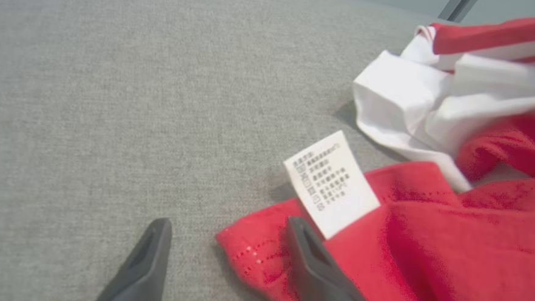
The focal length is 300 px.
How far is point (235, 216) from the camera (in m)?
0.114
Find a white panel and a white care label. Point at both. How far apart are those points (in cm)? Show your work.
White panel: pixel (404, 105), depth ≈ 13.0 cm
White care label: pixel (330, 182), depth ≈ 10.8 cm
Gap in the image plane ≈ 5.2 cm
Depth gap = 13.0 − 10.8 = 2.2 cm
Distance = √(gap in the image plane² + depth gap²) = √(5.2² + 2.2²) = 5.6 cm
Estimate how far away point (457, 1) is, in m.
0.593
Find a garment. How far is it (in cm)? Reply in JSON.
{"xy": [482, 264], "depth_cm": 8.8}
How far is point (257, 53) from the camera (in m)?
0.183
